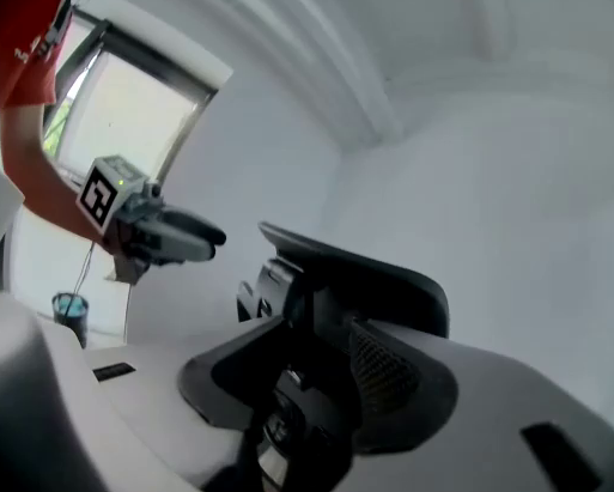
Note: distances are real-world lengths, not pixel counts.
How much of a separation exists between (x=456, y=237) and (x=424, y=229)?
19.7cm

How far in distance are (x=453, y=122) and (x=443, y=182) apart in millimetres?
570

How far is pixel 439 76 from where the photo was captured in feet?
3.42

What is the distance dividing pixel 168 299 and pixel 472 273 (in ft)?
5.00

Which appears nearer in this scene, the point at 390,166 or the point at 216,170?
the point at 216,170

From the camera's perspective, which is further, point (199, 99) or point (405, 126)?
point (405, 126)

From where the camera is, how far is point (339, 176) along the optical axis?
1.55 m

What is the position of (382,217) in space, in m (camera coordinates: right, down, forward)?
(0.526, -0.194, 1.184)

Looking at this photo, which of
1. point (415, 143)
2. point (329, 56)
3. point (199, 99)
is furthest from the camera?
point (415, 143)

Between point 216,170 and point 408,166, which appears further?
point 408,166

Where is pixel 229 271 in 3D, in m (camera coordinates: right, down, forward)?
(-0.434, 0.145, 0.982)

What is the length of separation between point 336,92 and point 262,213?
3.287 ft

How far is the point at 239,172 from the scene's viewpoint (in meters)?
0.95

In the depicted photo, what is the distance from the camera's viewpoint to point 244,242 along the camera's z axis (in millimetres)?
1031

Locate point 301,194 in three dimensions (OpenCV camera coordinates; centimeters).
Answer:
(-4.7, -37.9, 129.9)

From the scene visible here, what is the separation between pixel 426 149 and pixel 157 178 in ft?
6.07

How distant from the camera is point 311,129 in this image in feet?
4.14

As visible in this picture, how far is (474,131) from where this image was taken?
0.81 metres

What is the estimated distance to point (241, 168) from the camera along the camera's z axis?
0.95 meters

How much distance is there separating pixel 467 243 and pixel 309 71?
144.6 centimetres

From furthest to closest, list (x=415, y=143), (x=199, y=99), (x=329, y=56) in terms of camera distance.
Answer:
(x=415, y=143) > (x=199, y=99) > (x=329, y=56)

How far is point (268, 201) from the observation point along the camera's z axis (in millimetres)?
1112

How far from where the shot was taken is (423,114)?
1129 millimetres
